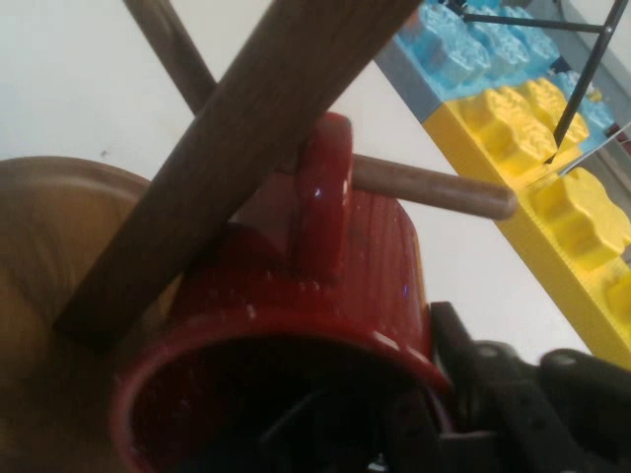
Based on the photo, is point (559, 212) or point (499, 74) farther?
point (499, 74)

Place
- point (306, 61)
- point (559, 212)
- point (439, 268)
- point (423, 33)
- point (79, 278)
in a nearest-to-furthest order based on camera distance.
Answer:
point (306, 61) < point (79, 278) < point (439, 268) < point (559, 212) < point (423, 33)

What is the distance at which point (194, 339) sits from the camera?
134 mm

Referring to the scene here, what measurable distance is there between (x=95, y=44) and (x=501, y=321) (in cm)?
31.5

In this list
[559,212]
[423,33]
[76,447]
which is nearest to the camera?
[76,447]

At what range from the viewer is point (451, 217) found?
0.455 meters

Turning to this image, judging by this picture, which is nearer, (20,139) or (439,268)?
(20,139)

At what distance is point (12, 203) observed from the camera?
242 millimetres

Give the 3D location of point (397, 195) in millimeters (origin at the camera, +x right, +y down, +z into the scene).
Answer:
(22, -11, 157)

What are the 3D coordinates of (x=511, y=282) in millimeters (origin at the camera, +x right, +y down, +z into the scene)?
(147, 35, 451)

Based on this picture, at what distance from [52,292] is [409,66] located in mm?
782

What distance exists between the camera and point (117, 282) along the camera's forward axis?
0.199 m

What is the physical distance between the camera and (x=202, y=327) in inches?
5.25

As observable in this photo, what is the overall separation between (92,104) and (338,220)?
9.05 inches

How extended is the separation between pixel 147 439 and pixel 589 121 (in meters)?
1.193

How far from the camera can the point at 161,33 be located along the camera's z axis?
0.143m

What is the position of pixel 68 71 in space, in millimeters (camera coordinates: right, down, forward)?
(-134, -89, 326)

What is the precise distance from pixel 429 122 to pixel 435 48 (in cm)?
11.7

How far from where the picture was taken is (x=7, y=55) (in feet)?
1.011

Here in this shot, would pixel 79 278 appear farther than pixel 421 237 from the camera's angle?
No

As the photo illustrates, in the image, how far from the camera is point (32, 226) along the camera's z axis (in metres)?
0.243

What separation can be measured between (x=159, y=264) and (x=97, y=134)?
0.152 metres

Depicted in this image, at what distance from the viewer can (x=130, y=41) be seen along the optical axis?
0.370m
